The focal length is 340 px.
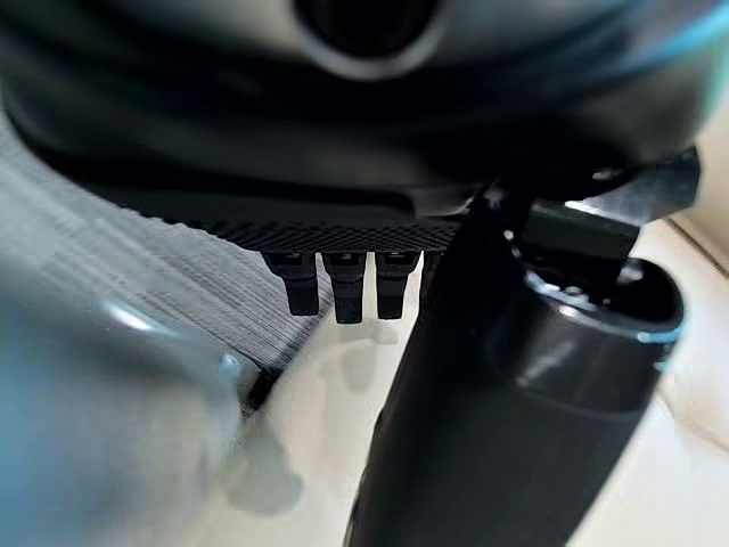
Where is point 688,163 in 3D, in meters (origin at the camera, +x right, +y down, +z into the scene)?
(0.048, -0.019, 0.053)

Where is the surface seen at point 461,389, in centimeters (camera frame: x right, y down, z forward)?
(1.3, 1.6, 5.4)

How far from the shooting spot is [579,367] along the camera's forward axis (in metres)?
0.05

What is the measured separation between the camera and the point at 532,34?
3.9 cm

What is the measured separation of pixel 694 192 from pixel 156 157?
3.36 inches

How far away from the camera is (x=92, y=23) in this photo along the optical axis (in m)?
0.04

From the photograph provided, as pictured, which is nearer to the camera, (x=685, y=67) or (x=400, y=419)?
(x=685, y=67)

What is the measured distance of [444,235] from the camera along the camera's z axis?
3.01 inches

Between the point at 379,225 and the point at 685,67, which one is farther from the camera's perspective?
the point at 379,225

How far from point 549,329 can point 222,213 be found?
6.0 cm

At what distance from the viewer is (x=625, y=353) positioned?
1.79 inches

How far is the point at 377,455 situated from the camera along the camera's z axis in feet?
0.25

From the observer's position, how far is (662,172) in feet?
0.17

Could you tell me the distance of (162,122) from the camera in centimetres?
4.9

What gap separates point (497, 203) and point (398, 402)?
0.139 feet

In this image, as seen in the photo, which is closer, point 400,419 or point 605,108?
point 605,108

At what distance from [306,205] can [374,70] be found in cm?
2.8

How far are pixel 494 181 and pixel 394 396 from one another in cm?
4.7

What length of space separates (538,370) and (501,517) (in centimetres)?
2.9

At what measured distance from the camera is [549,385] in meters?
0.05

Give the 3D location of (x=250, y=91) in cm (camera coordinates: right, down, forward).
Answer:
(-1.7, -2.5, 4.5)
